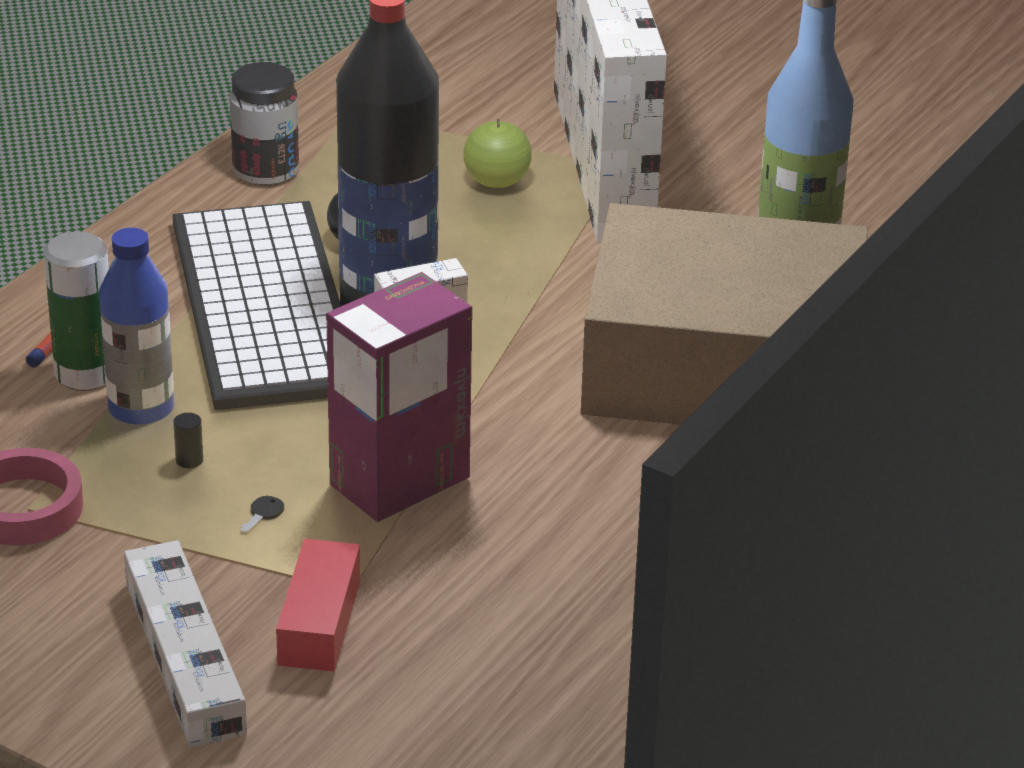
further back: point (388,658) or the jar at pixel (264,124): The jar at pixel (264,124).
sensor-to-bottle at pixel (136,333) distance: 2.37 metres.
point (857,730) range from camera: 2.05 metres.
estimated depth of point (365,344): 2.23 metres.
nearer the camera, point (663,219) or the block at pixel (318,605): The block at pixel (318,605).
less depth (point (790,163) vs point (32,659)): Point (32,659).
